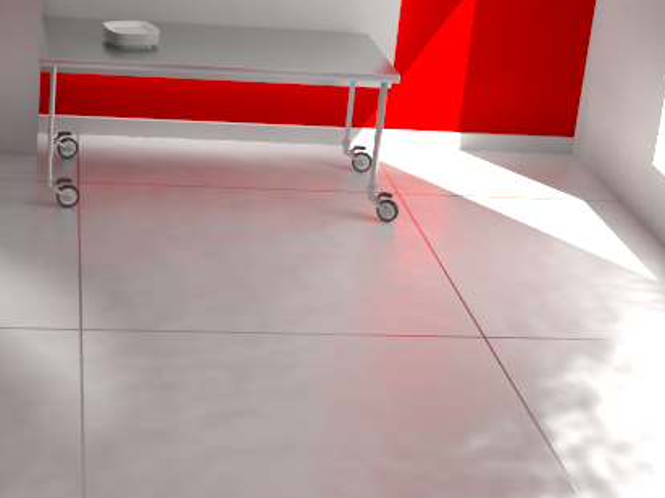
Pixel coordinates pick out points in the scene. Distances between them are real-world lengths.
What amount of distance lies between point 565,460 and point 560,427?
21 cm

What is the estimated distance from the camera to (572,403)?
5.03 meters

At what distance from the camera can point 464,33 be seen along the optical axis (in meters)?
7.28

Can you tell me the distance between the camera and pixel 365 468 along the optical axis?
4.49m

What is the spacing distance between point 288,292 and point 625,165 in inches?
84.4

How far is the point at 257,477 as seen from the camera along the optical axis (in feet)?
14.3

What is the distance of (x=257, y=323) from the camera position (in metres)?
5.34

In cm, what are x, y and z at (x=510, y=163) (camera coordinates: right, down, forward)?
(92, -44, 738)

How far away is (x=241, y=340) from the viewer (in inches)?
205

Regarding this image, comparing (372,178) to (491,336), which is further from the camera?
(372,178)

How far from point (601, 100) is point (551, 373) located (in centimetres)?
242

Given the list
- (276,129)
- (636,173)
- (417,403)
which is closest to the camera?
(417,403)

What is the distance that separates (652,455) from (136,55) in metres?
2.72

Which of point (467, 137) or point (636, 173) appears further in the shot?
point (467, 137)

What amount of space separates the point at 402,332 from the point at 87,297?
3.90 ft

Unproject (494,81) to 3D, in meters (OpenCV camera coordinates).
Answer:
(0.84, -0.87, 7.41)

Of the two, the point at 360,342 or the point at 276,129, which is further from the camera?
the point at 276,129

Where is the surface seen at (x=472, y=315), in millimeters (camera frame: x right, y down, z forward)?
(539, 253, 5613)

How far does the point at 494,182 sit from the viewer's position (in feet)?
23.2

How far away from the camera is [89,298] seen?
5381 mm

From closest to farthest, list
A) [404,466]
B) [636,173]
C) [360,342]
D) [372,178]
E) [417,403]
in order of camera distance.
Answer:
[404,466], [417,403], [360,342], [372,178], [636,173]

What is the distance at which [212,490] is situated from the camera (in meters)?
4.28

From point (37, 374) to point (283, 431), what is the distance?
2.81 feet
